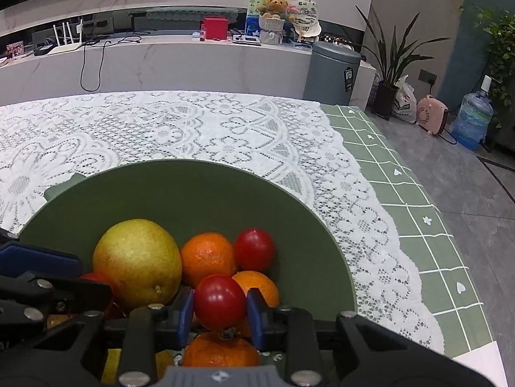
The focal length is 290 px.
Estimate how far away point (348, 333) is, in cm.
7.4
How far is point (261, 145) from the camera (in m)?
0.384
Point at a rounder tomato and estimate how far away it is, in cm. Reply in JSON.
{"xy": [220, 306], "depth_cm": 13.8}
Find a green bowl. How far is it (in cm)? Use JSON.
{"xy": [191, 197], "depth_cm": 21.4}
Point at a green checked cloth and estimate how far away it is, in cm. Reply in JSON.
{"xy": [450, 296], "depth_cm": 22.9}
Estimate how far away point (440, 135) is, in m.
1.568
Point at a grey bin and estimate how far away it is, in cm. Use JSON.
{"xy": [333, 70], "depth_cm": 116.4}
